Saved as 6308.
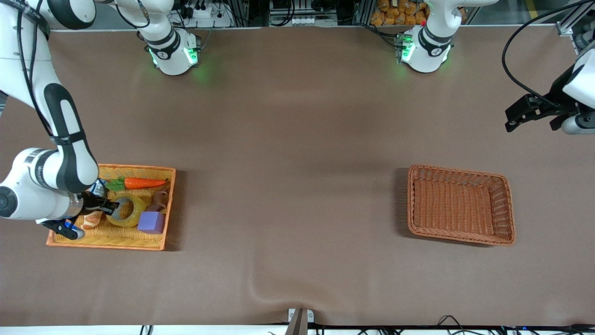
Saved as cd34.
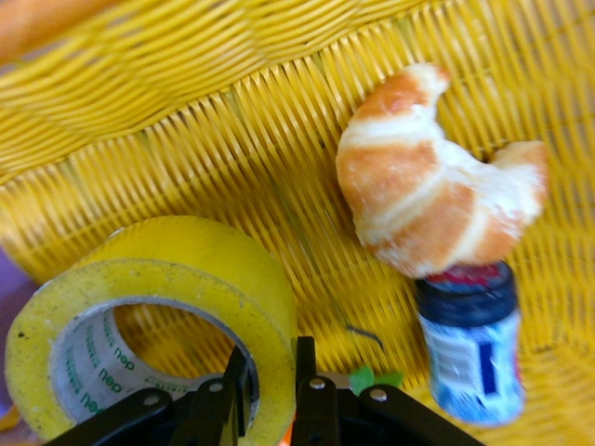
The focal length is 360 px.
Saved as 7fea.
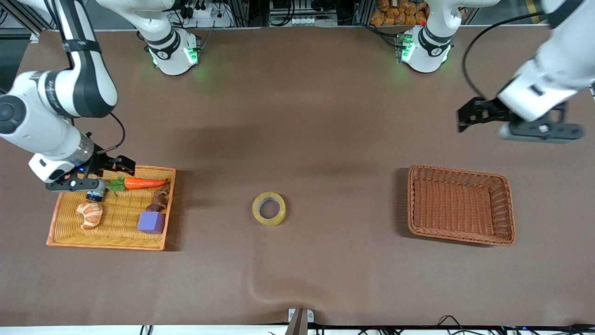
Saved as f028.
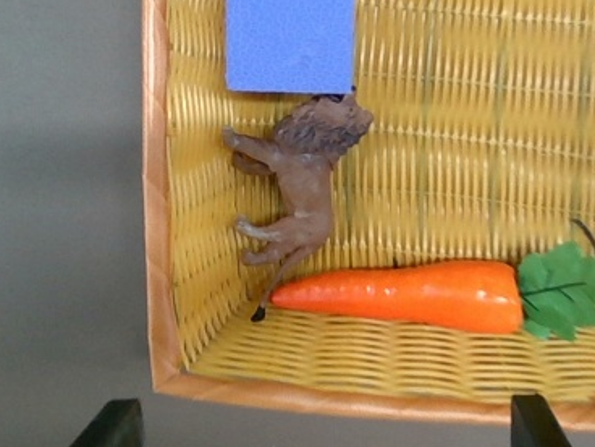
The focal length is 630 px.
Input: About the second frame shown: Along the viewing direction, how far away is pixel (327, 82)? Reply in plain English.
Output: The image puts pixel (327, 82) at a depth of 16.8 cm.
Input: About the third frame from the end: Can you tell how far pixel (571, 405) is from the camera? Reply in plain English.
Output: The camera's distance to pixel (571, 405) comes out to 20.4 cm.
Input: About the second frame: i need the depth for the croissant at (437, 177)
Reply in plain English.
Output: The z-distance from the camera to the croissant at (437, 177) is 14.5 cm.
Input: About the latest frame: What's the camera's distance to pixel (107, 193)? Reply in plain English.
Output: The distance from the camera to pixel (107, 193) is 38.3 cm.
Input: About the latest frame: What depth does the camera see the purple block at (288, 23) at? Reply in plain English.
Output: From the lens, the purple block at (288, 23) is about 28.8 cm away.
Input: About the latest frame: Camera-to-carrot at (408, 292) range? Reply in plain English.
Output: The distance from the camera to the carrot at (408, 292) is 35.0 cm.
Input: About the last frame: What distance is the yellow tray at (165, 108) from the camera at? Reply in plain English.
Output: The yellow tray at (165, 108) appears at a camera distance of 30.6 cm.
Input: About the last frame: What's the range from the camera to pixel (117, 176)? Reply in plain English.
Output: Seen from the camera, pixel (117, 176) lies at a depth of 38.1 cm.
